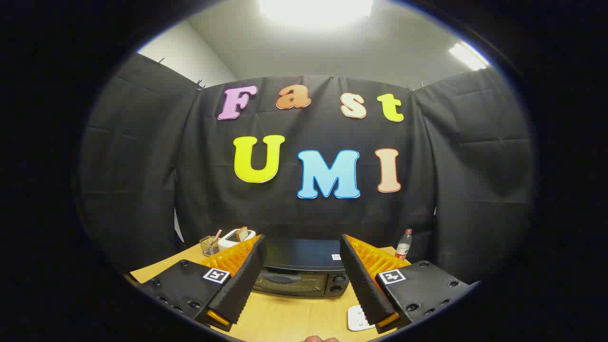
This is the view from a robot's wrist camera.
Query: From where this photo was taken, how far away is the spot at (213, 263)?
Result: 7.0 cm
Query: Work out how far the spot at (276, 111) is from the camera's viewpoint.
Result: 86.4 cm
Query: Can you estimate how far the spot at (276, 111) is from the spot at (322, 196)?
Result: 65.0 cm
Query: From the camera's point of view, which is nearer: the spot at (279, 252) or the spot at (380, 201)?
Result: the spot at (279, 252)
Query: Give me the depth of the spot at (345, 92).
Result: 88.8 cm
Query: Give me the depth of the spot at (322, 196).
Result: 83.1 cm
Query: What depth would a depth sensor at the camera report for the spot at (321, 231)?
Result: 81.3 cm
